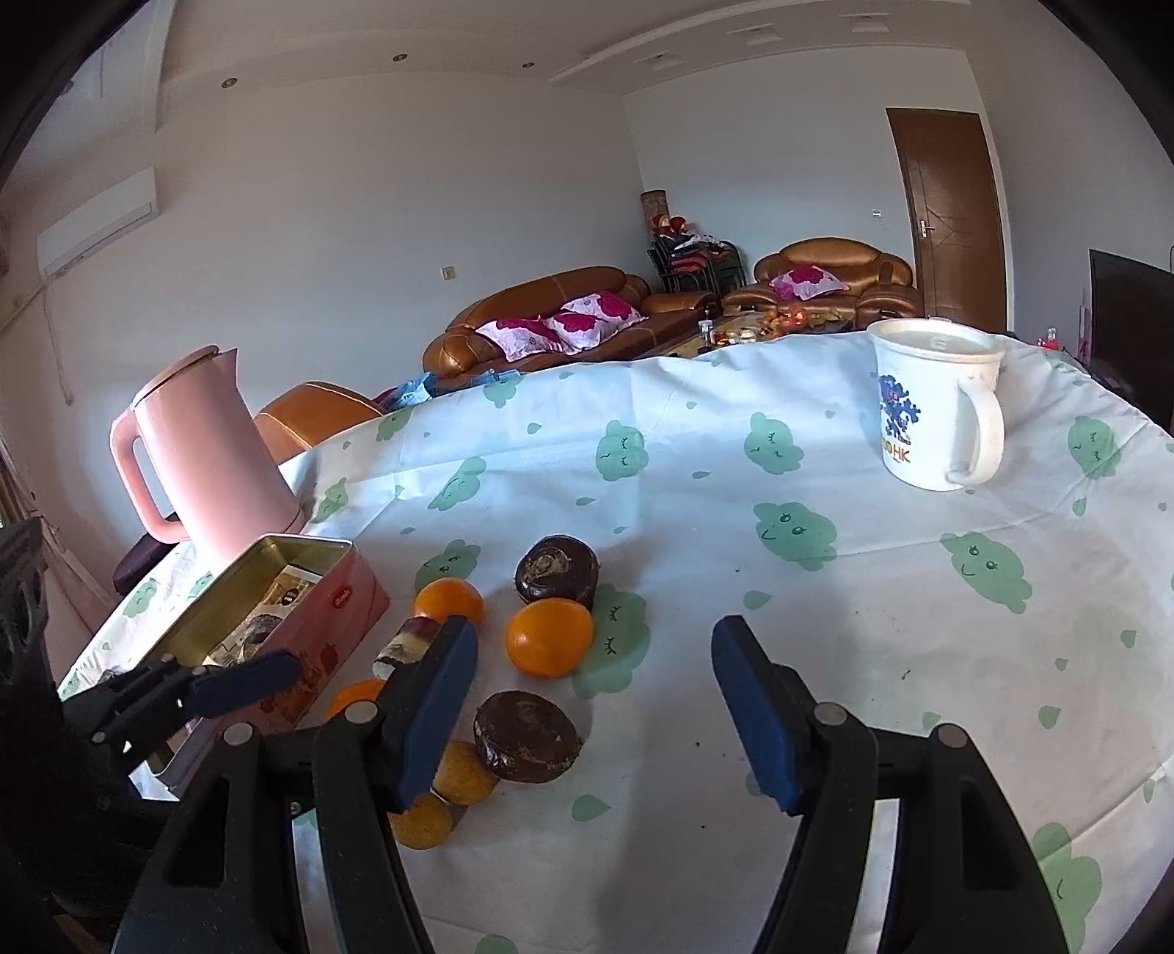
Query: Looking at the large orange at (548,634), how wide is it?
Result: Somewhere near 3.8 cm.
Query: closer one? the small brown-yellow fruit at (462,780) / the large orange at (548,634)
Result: That would be the small brown-yellow fruit.
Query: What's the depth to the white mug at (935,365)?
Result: It's roughly 19.0 cm from the lens.
